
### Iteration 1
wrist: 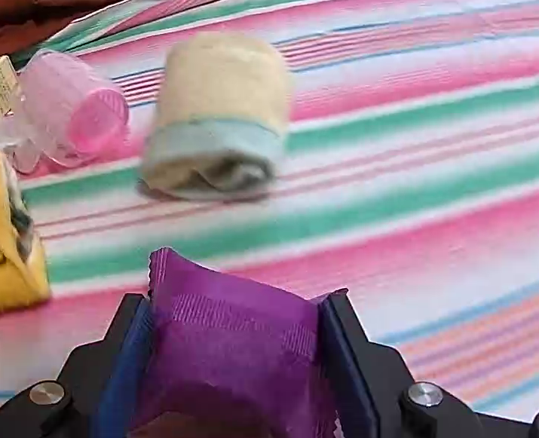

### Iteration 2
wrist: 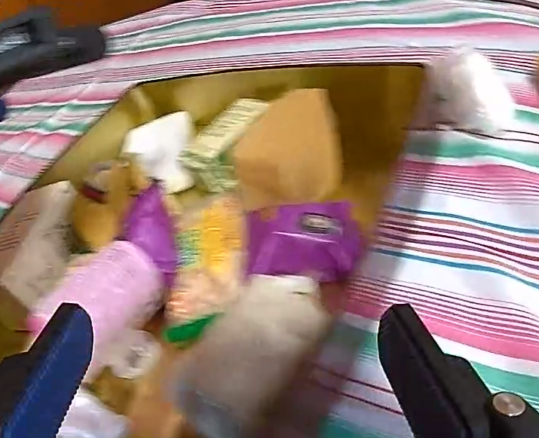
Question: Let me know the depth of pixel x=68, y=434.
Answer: About 17.1 cm from the camera.

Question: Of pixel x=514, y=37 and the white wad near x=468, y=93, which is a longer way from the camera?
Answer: I think pixel x=514, y=37.

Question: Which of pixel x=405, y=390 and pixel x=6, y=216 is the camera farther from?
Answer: Pixel x=6, y=216, it's more distant.

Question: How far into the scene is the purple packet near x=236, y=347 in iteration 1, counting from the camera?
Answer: The purple packet near x=236, y=347 in iteration 1 sits about 11.0 cm away.

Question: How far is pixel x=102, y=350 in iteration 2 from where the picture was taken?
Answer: Maybe 20.7 cm.

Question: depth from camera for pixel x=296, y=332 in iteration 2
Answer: 17.7 cm from the camera.

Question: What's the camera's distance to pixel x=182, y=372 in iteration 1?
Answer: I'd estimate 10.4 cm.

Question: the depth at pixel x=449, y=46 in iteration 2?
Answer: The depth is 35.2 cm.

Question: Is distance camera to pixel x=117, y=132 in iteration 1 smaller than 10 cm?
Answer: Nope.

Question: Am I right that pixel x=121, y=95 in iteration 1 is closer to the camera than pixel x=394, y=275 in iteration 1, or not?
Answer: Nope.

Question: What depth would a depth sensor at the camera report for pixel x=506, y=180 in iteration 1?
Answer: Depth: 17.4 cm.

